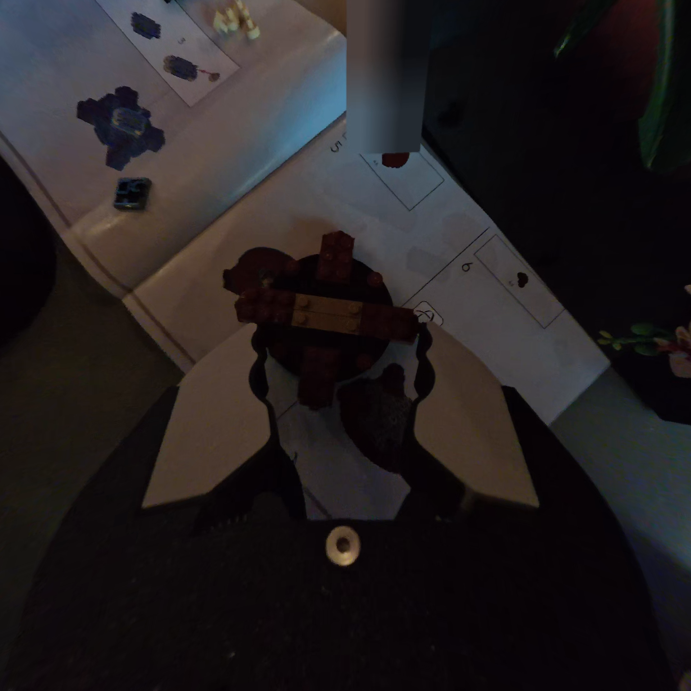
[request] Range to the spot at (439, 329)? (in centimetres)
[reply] 11.7 centimetres
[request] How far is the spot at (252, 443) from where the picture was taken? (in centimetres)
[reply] 7.1 centimetres
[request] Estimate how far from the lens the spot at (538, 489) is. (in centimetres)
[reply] 6.2 centimetres
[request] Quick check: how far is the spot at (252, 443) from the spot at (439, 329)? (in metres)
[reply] 0.082 metres
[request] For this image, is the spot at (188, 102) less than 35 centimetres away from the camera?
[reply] Yes
